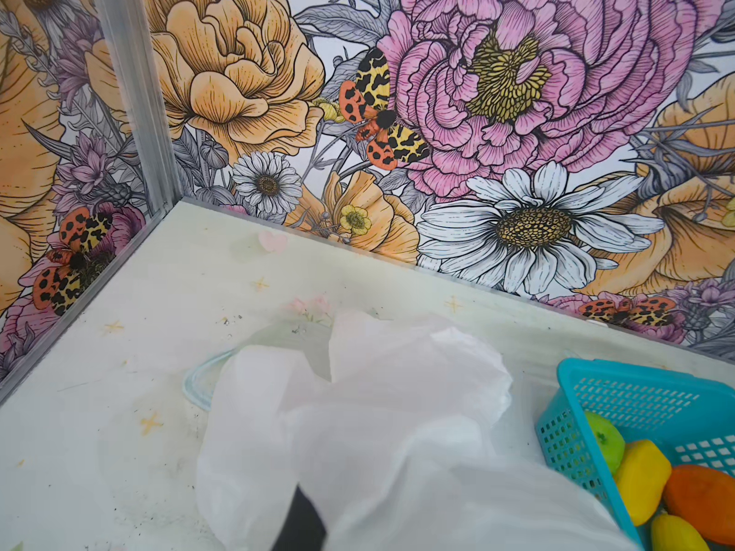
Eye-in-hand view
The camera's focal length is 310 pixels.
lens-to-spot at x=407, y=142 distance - 45.9 centimetres
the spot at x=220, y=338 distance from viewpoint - 40.6 centimetres
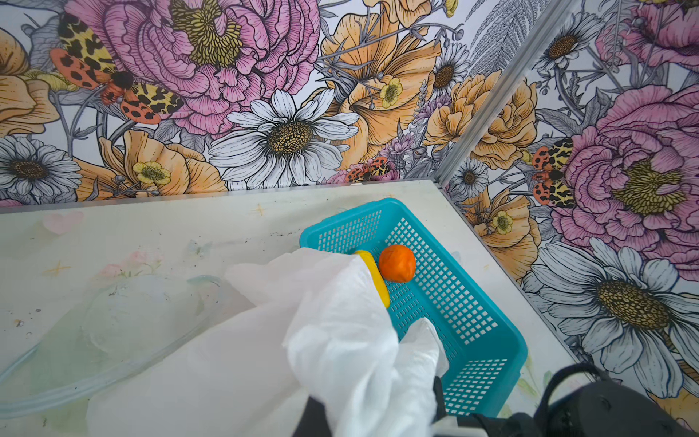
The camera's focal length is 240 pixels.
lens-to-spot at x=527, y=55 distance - 62.0 centimetres
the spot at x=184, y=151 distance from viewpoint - 49.6 centimetres
